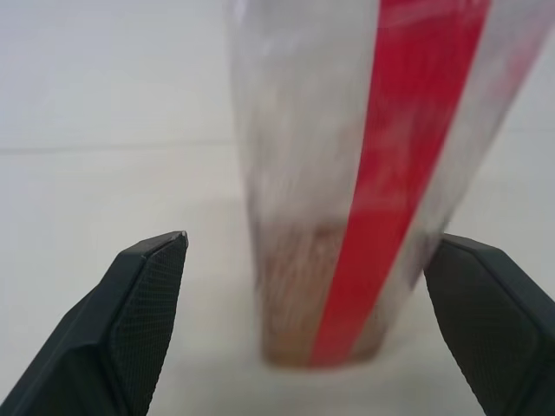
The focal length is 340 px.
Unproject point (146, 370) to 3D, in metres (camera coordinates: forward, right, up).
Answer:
(0.070, -0.028, -0.033)

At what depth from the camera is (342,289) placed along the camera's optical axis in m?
0.08

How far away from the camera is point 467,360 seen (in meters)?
0.07

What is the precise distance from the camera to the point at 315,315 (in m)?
0.09

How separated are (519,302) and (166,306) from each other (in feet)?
0.24

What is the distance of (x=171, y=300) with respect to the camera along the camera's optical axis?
0.09m

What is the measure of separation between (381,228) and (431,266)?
20 mm

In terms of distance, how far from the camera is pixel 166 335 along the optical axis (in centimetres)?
8.2

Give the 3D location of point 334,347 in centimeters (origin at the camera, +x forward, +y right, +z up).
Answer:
(9.5, 1.5, -3.8)

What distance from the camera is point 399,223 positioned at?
2.99 inches

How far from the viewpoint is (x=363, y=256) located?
0.07 m

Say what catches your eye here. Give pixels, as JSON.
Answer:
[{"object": "bottle", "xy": [347, 173]}]

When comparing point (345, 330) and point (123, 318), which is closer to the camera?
point (123, 318)

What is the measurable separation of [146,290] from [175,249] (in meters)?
0.02

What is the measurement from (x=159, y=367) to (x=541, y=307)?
0.08 meters

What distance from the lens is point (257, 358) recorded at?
0.10 m
